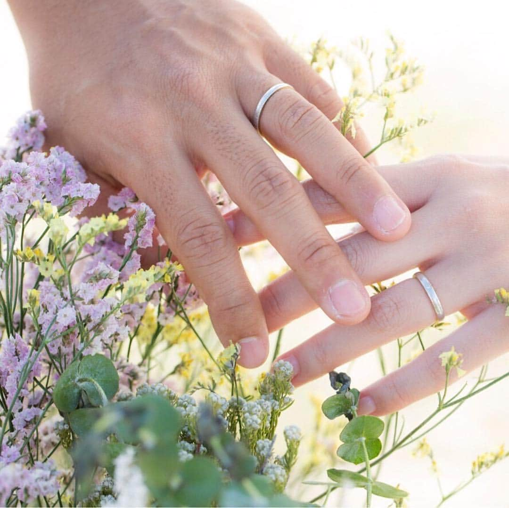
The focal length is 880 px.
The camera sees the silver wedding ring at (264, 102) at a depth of 321 mm.
